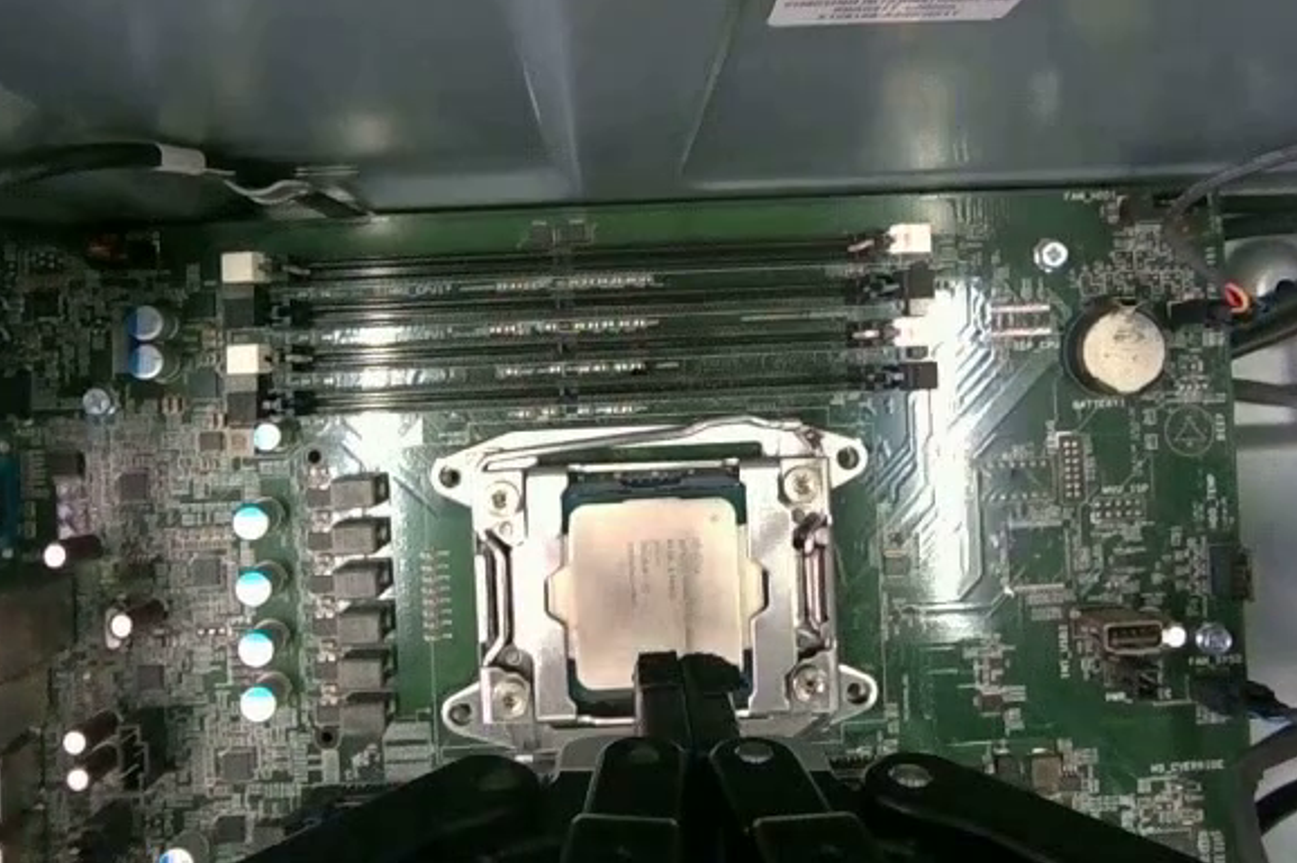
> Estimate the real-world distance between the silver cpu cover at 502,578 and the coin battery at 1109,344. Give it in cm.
15.2 centimetres
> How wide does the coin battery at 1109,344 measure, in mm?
23 millimetres
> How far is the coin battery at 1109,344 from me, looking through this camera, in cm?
20.9 centimetres
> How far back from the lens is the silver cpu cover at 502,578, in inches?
8.1 inches
